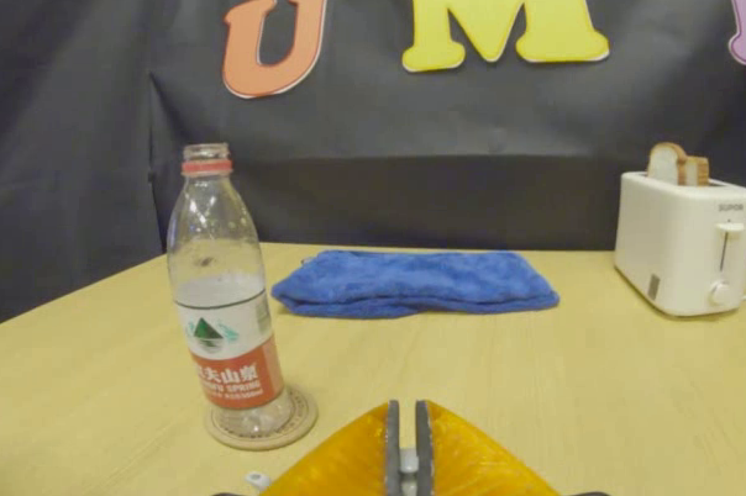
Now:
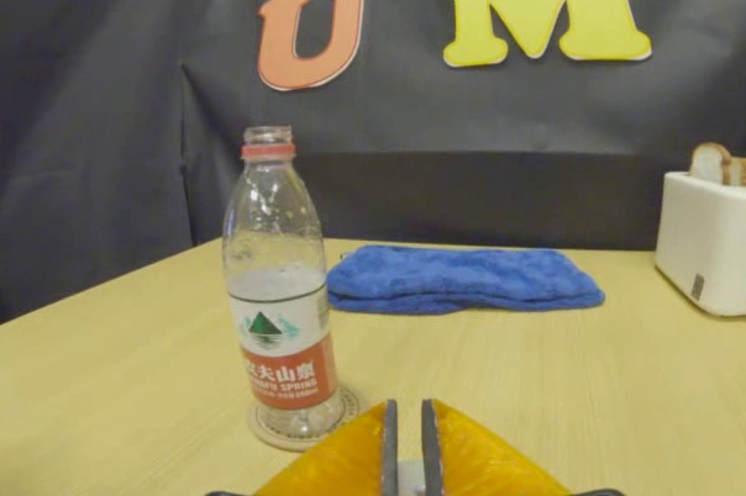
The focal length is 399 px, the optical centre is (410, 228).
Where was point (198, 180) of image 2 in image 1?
[166, 188]
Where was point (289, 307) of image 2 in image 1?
[228, 313]
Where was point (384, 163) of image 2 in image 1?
[344, 169]
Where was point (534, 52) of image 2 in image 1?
[491, 55]
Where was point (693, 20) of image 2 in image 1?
[652, 19]
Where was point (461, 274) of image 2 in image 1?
[416, 278]
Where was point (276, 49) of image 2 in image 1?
[240, 57]
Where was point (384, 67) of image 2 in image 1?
[345, 73]
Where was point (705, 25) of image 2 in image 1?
[665, 24]
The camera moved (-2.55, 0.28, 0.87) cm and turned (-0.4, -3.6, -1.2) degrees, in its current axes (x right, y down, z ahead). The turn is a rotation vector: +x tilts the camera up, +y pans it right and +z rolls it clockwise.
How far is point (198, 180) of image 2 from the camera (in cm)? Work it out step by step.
Same point in image 1: (166, 188)
Lens distortion: too large to triangulate
Estimated depth ≈ 88.1 cm
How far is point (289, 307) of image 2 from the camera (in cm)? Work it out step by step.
Same point in image 1: (228, 313)
Lens distortion: too large to triangulate
Estimated depth ≈ 20.0 cm
